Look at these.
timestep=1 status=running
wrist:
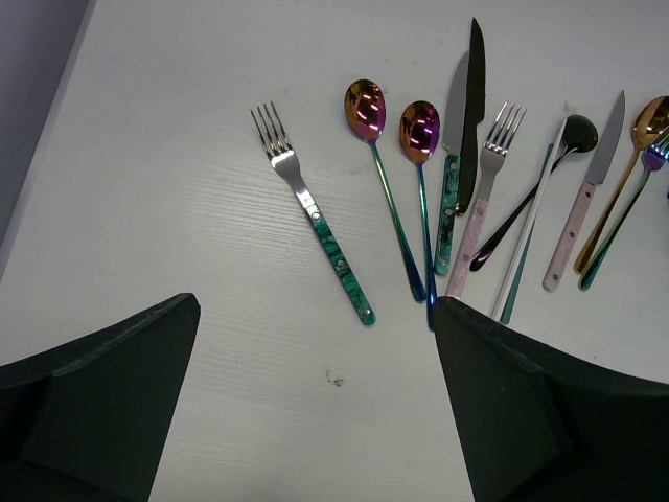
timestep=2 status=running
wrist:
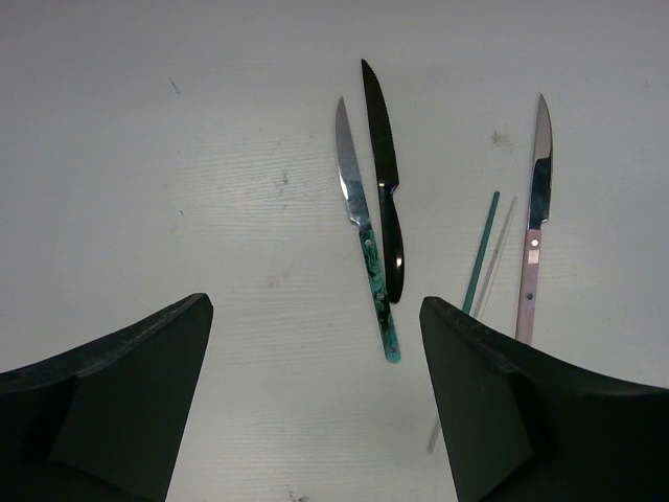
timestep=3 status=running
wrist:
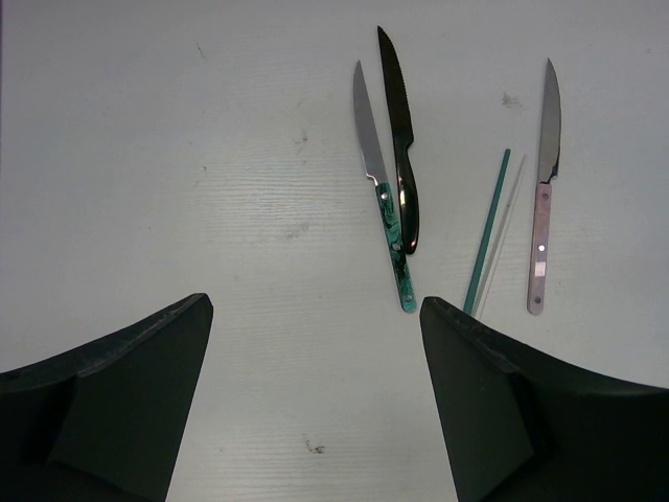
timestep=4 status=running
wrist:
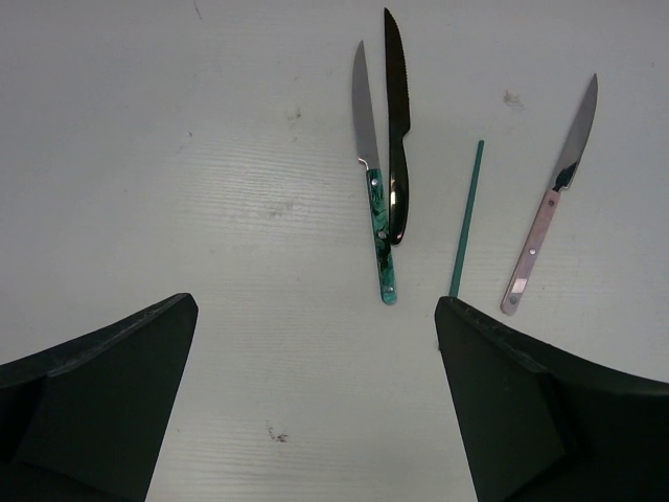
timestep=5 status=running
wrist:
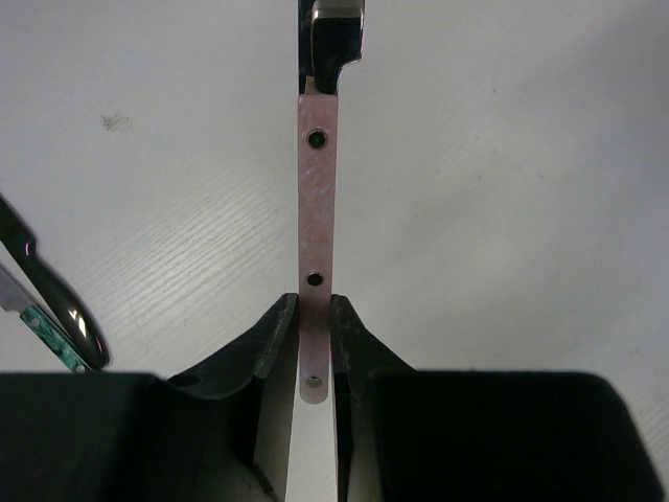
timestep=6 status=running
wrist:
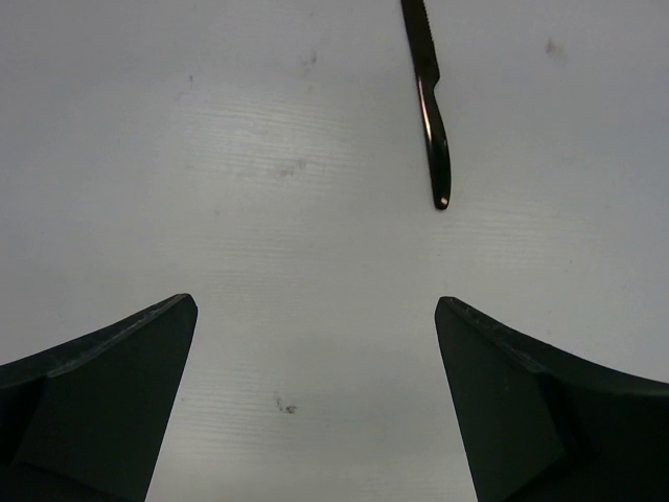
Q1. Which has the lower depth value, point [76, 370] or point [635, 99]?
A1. Point [76, 370]

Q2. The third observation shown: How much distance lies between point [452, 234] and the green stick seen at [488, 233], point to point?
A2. 3.2 cm

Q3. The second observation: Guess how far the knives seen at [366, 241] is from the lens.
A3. 34.8 cm

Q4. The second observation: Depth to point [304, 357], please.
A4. 34.9 cm

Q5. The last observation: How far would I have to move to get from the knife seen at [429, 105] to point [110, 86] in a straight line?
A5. 24.4 cm

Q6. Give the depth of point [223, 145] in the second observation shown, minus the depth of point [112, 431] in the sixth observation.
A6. 26.5 cm

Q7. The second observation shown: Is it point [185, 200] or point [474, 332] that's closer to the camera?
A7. Point [474, 332]

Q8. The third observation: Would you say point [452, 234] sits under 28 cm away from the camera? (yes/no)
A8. No

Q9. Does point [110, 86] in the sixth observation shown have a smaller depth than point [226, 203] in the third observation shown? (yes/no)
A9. Yes

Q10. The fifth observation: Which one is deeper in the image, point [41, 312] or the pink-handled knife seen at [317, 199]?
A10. Point [41, 312]

